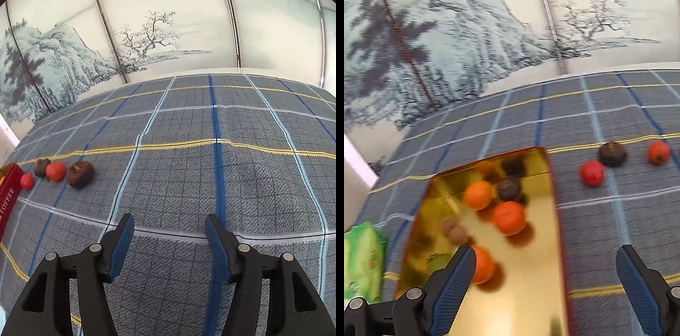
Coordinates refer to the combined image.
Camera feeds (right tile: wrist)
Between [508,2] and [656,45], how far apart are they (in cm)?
53.9

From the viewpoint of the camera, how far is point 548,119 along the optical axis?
1.410 feet

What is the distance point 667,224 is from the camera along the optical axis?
0.189 m

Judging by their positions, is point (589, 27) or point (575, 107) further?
point (589, 27)

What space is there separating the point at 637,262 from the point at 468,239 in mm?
231

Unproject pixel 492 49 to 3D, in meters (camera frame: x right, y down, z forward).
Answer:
(-0.080, -0.406, 0.685)

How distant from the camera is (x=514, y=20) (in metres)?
0.622

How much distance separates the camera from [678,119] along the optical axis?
12.14 inches

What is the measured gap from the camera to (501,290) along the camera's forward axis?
0.208 metres

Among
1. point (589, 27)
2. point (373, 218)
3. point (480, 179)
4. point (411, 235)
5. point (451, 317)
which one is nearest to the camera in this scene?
point (451, 317)

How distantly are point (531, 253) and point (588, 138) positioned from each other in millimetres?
210

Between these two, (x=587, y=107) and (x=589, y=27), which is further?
(x=589, y=27)

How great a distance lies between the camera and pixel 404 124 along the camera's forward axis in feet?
2.765

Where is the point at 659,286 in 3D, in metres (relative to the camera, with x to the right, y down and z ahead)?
(0.054, 0.044, 0.061)

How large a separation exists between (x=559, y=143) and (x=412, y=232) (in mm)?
259

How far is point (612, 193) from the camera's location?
24.9cm

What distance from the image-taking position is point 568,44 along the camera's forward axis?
67.0 centimetres
